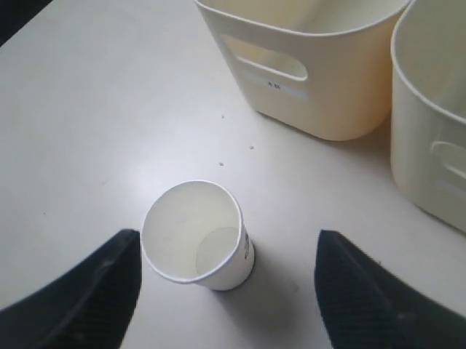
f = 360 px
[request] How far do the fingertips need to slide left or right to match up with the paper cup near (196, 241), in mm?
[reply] 29 millimetres left to line up with the paper cup near (196, 241).
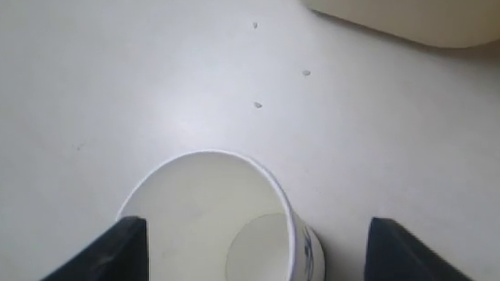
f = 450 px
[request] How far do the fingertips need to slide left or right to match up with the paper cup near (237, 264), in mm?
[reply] 11 millimetres left to line up with the paper cup near (237, 264).
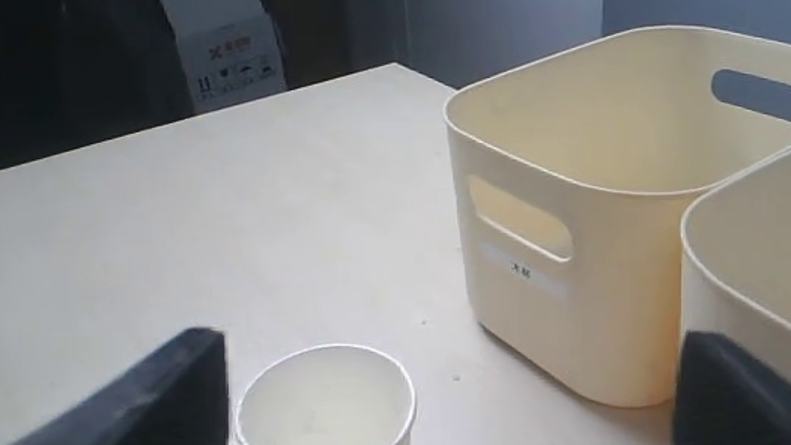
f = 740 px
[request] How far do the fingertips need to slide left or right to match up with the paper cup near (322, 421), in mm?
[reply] 63 millimetres left to line up with the paper cup near (322, 421).
